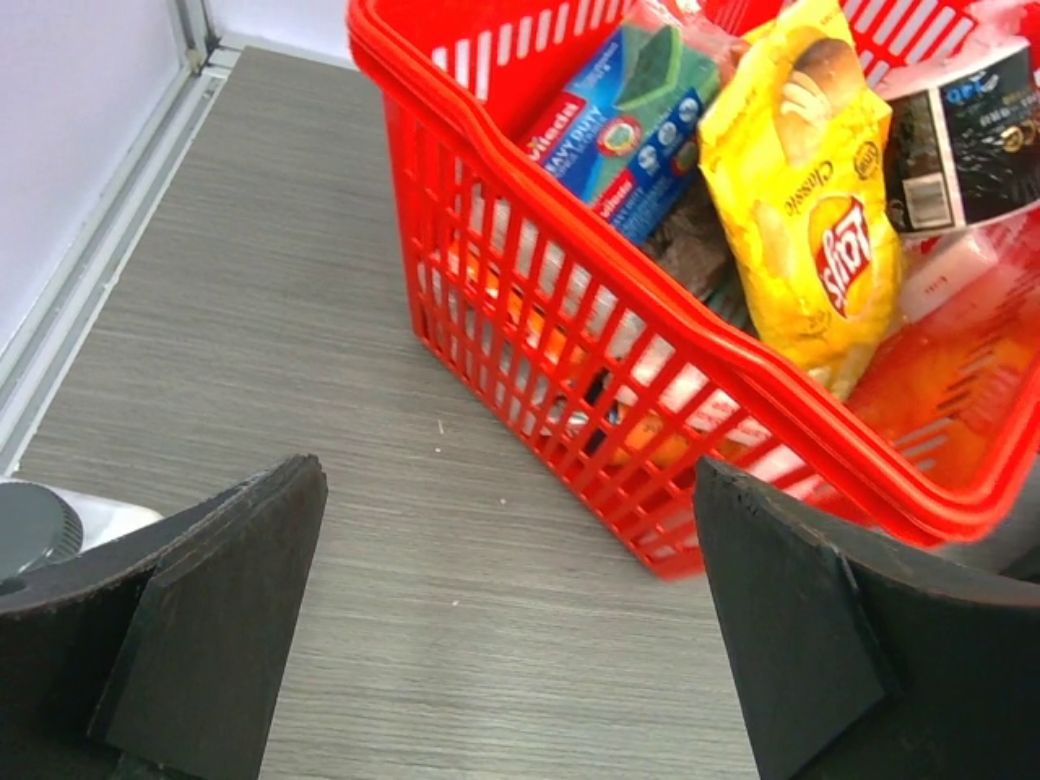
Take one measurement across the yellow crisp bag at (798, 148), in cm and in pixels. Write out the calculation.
True size ~ 21.9 cm
Opposite edges: (758, 30), (870, 359)
Size in pixels = sqrt((870 - 758)**2 + (359 - 30)**2) = 348 px
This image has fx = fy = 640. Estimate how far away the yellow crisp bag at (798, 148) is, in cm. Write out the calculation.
Depth = focal length * true size / size in pixels = 640 * 21.9 / 348 = 40.3 cm
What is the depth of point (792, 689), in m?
0.10
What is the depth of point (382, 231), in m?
0.52
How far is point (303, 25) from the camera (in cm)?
62.7
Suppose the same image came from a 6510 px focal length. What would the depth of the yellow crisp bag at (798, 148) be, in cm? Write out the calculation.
Depth = focal length * true size / size in pixels = 6510 * 21.9 / 348 = 409.7 cm
